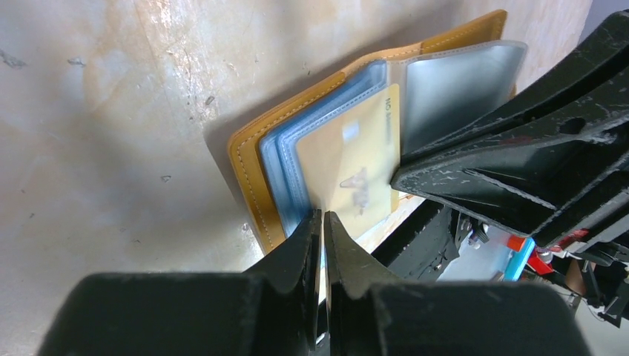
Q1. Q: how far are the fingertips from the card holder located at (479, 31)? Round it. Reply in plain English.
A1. 5 in from the fingertips.

